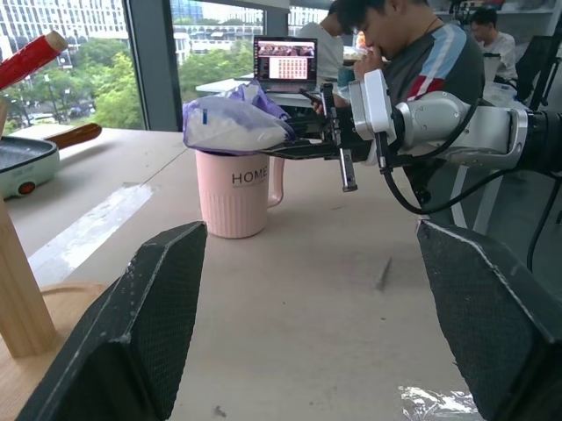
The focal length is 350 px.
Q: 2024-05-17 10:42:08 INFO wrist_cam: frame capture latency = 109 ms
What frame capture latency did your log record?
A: 109 ms
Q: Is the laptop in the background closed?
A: No, the laptop is open with its screen lit.
Q: Is the mug seen at (235, 196) nearer to the camera than point (543, 396), or the other way round?
A: point (543, 396)
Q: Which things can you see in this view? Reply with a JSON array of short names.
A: ["mug", "plastic-wrapped pack", "robot arm", "gripper fingers", "table", "pan", "laptop", "people", "window", "trees", "buildings"]
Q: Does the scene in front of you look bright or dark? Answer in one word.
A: Bright
